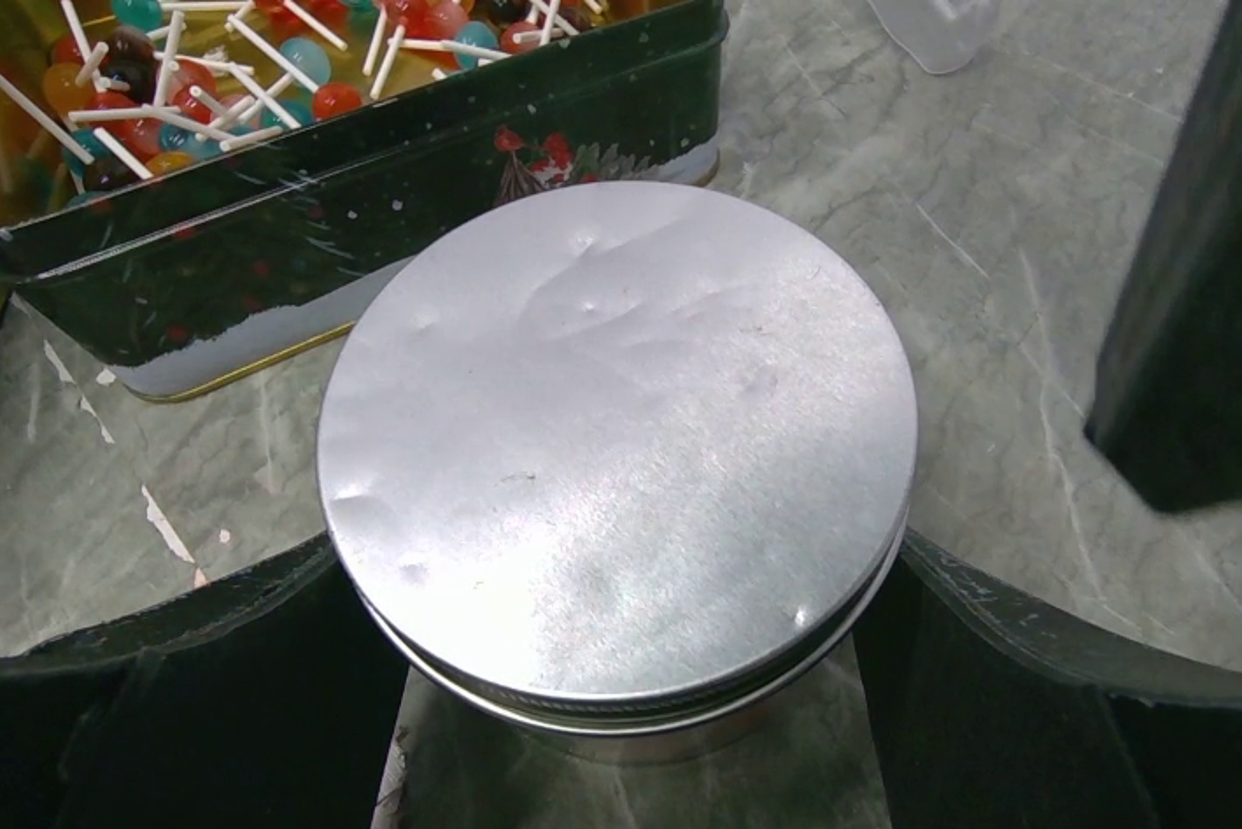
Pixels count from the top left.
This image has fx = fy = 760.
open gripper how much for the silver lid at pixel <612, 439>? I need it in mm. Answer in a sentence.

The true width of the silver lid at pixel <612, 439> is 77 millimetres.

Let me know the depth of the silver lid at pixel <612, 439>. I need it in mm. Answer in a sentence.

Seen from the camera, the silver lid at pixel <612, 439> lies at a depth of 99 millimetres.

